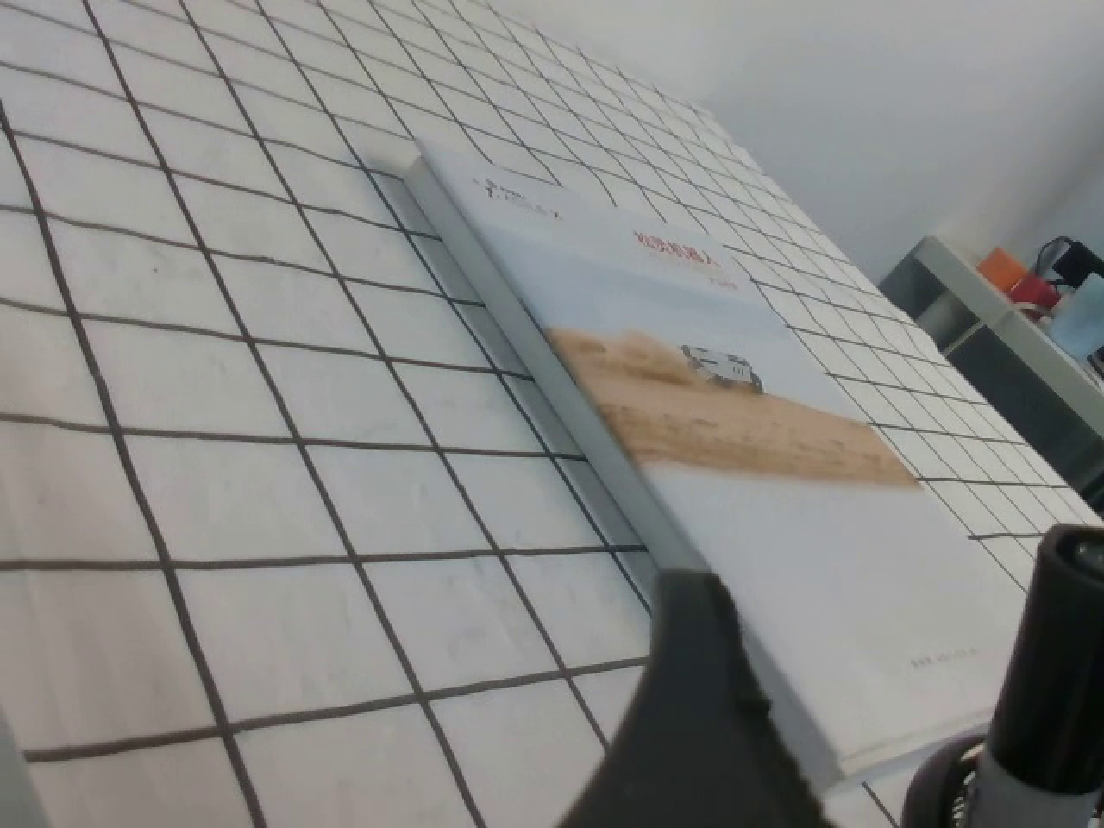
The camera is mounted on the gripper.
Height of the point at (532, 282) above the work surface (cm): 1.8
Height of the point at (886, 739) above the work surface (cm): 1.8
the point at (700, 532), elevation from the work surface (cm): 1.7
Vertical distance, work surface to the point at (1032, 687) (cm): 11.7
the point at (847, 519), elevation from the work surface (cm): 1.7
